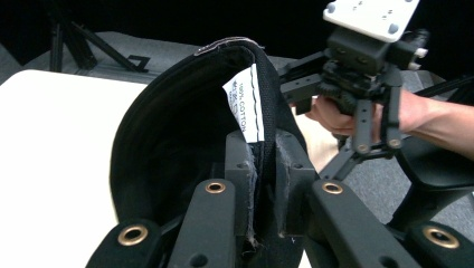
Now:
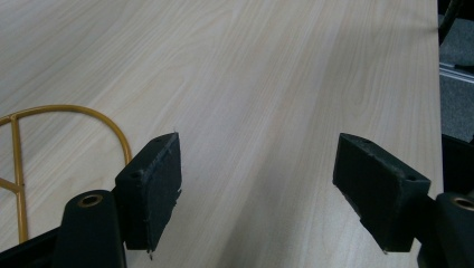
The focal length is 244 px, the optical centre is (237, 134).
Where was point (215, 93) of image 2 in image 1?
out of view
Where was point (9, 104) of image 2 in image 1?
out of view
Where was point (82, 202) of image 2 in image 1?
on the gripper
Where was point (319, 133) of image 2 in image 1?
out of view
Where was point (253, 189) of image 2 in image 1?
out of view
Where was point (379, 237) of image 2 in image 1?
on the gripper
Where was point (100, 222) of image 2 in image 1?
on the gripper
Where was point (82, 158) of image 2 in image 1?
out of view
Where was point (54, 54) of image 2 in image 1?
out of view
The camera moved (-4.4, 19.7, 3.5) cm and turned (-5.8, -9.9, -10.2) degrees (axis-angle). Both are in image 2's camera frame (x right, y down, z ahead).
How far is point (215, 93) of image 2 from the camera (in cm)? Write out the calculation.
In image 1: out of view, so can't triangulate
Depth by eye ~ 22.8 cm
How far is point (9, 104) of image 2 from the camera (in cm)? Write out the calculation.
In image 1: out of view, so can't triangulate
Depth by eye ~ 22.0 cm
